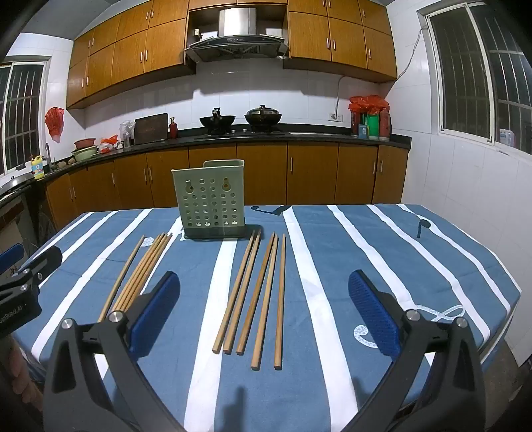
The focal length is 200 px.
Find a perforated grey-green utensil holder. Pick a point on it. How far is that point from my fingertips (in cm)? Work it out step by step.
Where the fingertips would meet: at (266, 272), depth ≈ 12.9 cm
Perforated grey-green utensil holder: at (209, 194), depth ≈ 36.5 cm
Ahead = object depth - fingertip depth = 36.5 - 12.9 = 23.6 cm
Right of the fingertips ≈ -10.2 cm
Down from the fingertips ≈ -7.8 cm
Total distance = √(ahead² + right² + down²) = √(23.6² + (-10.2)² + (-7.8)²) = 26.9 cm
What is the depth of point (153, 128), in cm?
179.4
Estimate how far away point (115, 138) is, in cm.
178.1
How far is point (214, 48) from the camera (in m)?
1.281
